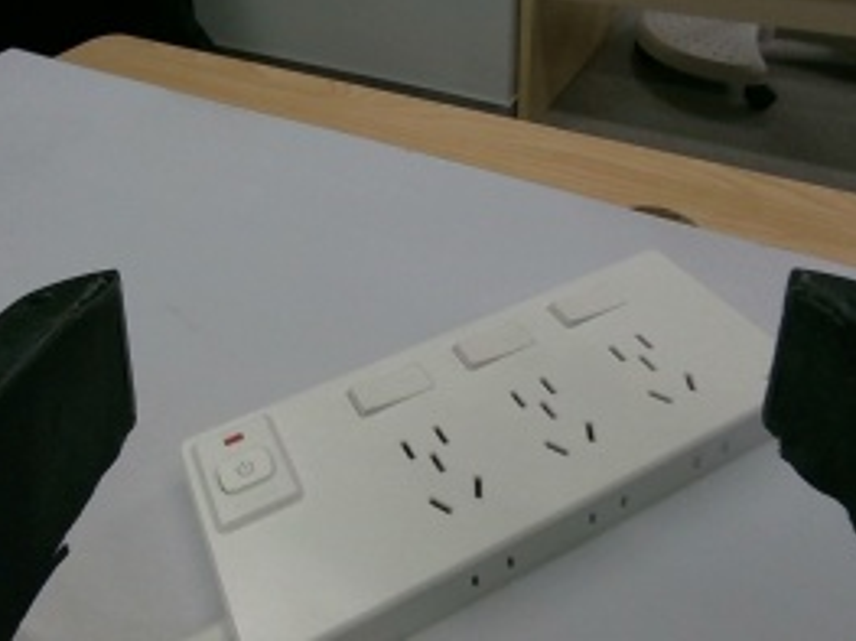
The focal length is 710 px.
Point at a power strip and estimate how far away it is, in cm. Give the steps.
Position in the image: (480, 463)
Endpoints: (439, 336), (534, 567)
Size in pixels = √((534 − 439)² + (567 − 336)²) = 250 px
Real size ≈ 8.8 cm
Distance from the camera = focal length × real size / size in pixels = 710 × 8.8 / 250 = 25.0 cm
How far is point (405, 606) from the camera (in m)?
0.20
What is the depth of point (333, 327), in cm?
32.0
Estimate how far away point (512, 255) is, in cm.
35.0
